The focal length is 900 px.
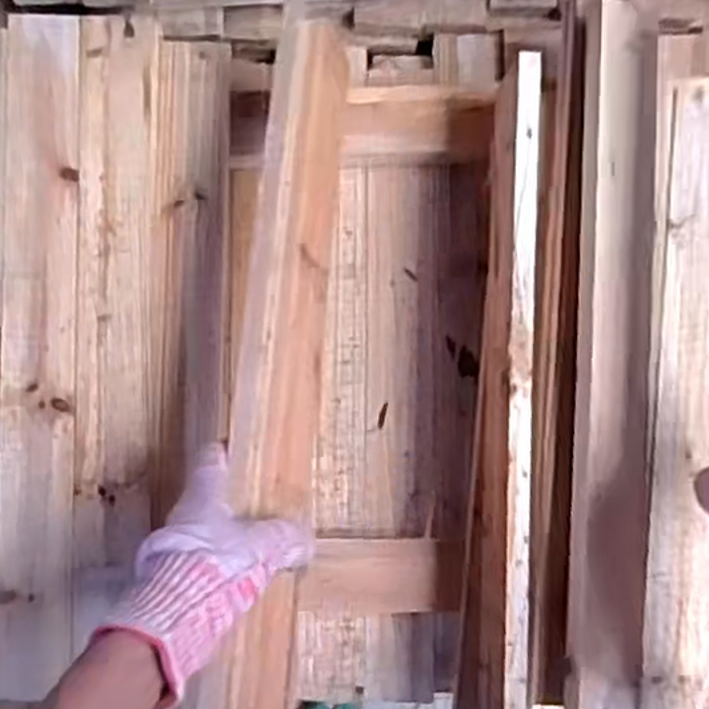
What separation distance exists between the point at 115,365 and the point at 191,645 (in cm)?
24.5

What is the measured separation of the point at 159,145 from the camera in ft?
2.18

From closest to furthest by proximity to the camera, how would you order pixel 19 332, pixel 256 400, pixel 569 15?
pixel 256 400
pixel 19 332
pixel 569 15

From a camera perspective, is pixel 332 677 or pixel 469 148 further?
pixel 469 148

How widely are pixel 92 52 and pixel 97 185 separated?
0.320 ft

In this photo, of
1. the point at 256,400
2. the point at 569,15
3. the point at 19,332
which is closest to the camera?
the point at 256,400

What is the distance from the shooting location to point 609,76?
0.65 metres

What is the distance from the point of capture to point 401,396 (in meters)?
0.69

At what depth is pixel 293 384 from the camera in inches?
21.60

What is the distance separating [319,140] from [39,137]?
0.21 metres

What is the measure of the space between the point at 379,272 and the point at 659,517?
270 millimetres

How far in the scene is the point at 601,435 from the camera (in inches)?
23.78

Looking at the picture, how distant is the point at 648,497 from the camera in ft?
2.06

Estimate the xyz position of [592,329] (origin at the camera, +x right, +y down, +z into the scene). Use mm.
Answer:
(156, -14, 617)

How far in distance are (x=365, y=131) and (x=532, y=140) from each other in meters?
0.13

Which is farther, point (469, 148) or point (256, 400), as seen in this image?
point (469, 148)

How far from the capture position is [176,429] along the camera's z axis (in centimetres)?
62.0

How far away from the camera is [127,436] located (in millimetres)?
609

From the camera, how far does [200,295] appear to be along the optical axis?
25.69 inches

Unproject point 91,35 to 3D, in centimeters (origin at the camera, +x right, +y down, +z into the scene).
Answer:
(-19.0, -22.7, 66.3)

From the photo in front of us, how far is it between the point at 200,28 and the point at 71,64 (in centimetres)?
11.9

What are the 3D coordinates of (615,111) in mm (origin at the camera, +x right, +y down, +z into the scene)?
(172, -160, 645)

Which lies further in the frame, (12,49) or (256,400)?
(12,49)
